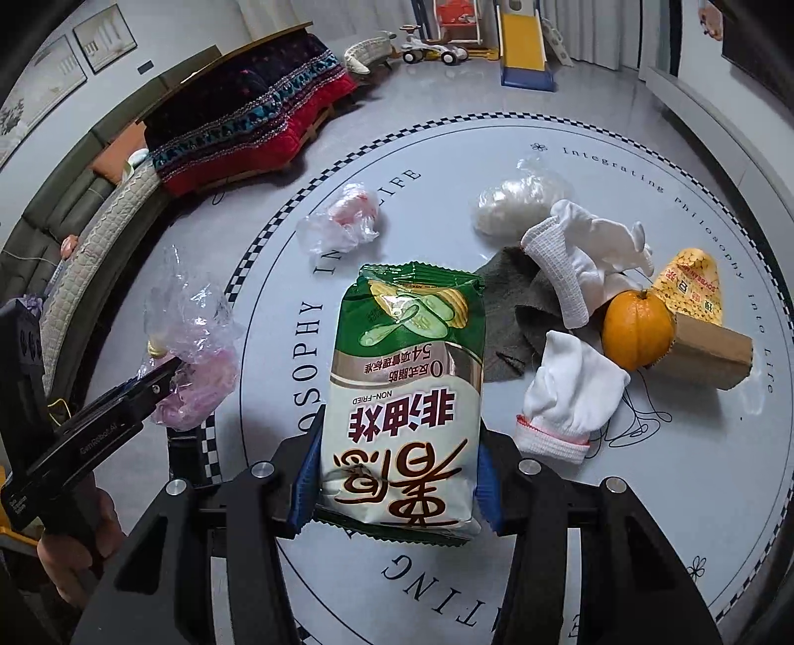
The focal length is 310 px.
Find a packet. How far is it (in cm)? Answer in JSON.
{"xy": [401, 428], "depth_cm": 8.5}
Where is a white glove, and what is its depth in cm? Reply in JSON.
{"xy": [574, 393], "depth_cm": 16.2}
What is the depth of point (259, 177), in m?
1.28
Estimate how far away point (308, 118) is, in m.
1.21
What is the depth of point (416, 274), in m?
0.11
